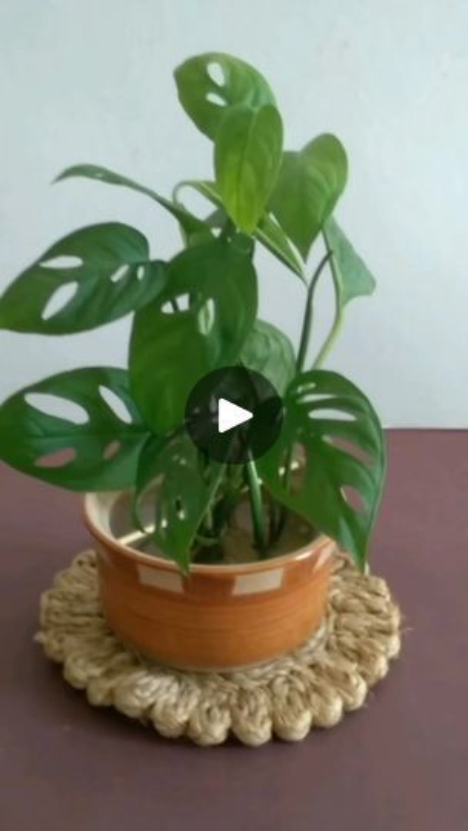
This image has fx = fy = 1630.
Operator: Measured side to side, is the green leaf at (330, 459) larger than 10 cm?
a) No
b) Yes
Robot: a)
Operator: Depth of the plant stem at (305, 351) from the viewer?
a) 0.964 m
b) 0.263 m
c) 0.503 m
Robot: a)
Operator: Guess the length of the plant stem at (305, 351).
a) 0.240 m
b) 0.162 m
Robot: b)
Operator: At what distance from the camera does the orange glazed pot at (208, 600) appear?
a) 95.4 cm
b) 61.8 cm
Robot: a)
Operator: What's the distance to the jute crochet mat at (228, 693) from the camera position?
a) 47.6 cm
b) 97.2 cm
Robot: b)
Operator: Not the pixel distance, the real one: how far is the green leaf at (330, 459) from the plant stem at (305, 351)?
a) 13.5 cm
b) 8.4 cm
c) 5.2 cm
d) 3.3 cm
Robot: b)
